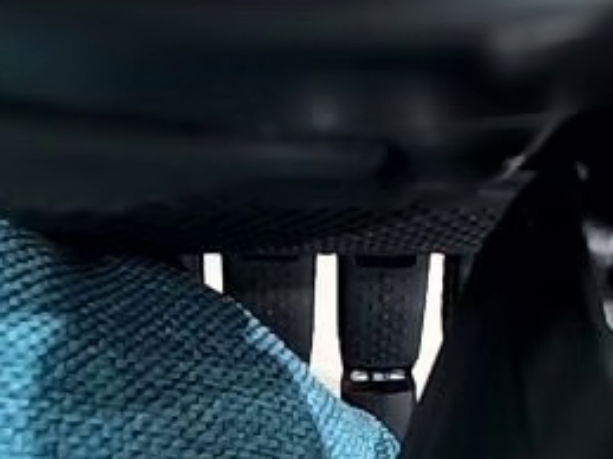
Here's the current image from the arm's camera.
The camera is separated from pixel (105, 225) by 3.0 inches.
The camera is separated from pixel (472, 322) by 2.6 inches.
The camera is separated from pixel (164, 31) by 2.1 inches.
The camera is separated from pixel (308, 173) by 2.6 inches.
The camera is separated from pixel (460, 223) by 3.2 inches.
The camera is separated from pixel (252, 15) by 2.0 inches.
